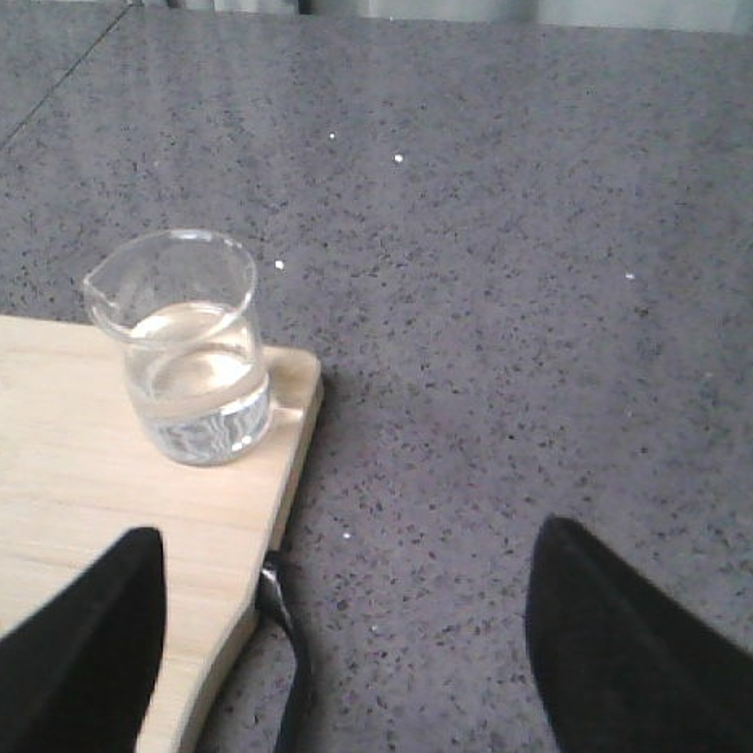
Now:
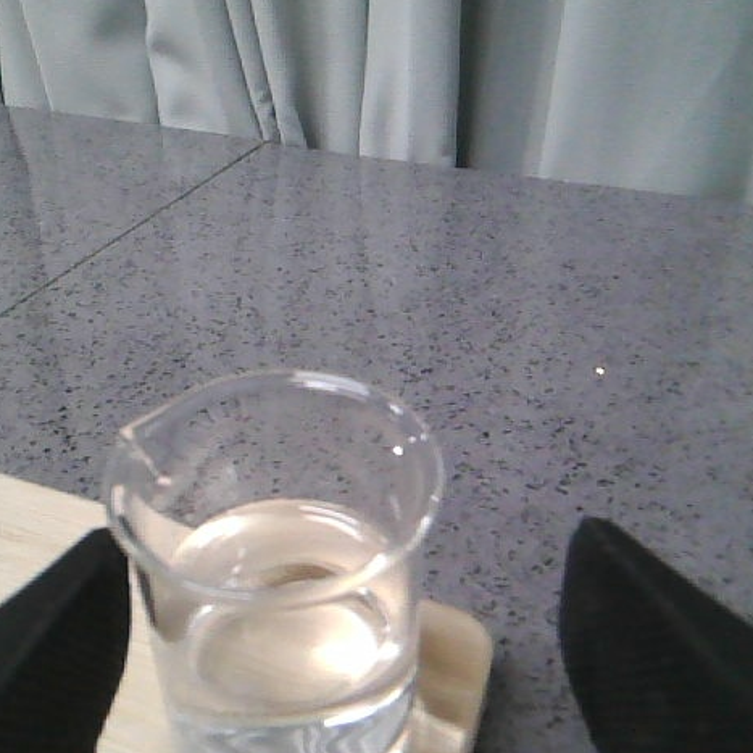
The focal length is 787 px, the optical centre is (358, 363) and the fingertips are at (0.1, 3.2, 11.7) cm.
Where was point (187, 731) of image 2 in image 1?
[151, 428]
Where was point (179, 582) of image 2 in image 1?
[136, 347]
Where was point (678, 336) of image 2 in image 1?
[462, 151]
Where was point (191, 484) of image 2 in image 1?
[129, 306]
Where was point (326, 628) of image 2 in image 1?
[213, 366]
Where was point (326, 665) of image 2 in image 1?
[215, 383]
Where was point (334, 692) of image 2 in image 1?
[222, 396]
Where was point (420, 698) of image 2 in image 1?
[274, 397]
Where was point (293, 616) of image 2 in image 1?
[189, 363]
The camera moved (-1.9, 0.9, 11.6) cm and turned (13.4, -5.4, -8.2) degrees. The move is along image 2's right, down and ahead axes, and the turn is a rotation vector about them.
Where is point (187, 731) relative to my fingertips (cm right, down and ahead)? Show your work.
Match in image 1: (151, 428)
Lens distortion: small
Without the rotation = (151, 428) rotated by (-13.4, 5.4, 8.2) degrees = (201, 590)
Shift in y = 590 - 731 = -141 px
Pixels from centre = 590 - 363 = 227 px
Depth = (focal length * move down - pixels from centre * move ahead) / shift = (787 * 0.9 - 227 * 11.6) / (-141) = (708.3 - 2633.2) / (-141) = -1924.9 / (-141) = 13.7 cm
Right of the camera = (x - centre x) * depth / focal length = (187 - 358) * 13.7 / 787 = -3.0 cm
Down from the camera = (y - centre y) * depth / focal length = (731 - 363) * 13.7 / 787 = 6.4 cm
Offset = (right, down, depth) - fingertips = (-3.0, 6.4, 13.7) - (0.1, 3.2, 11.7) = (-3.1, 3.2, 2.0) cm
Is that point where the fingertips would close? no
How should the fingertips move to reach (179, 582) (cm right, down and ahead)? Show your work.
Match in image 1: (136, 347)
Lens distortion: small
Without the rotation = (136, 347) rotated by (-13.4, 5.4, 8.2) degrees = (202, 505)
Shift in y = 505 - 582 = -77 px
Pixels from centre = 505 - 363 = 142 px
Depth = (focal length * move down - pixels from centre * move ahead) / shift = (787 * 0.9 - 142 * 11.6) / (-77) = (708.3 - 1647.2) / (-77) = -938.9 / (-77) = 12.2 cm
Right of the camera = (x - centre x) * depth / focal length = (179 - 358) * 12.2 / 787 = -2.8 cm
Down from the camera = (y - centre y) * depth / focal length = (582 - 363) * 12.2 / 787 = 3.4 cm
Offset = (right, down, depth) - fingertips = (-2.8, 3.4, 12.2) - (0.1, 3.2, 11.7) = (-2.9, 0.2, 0.5) cm
Is that point where the fingertips would close? maybe
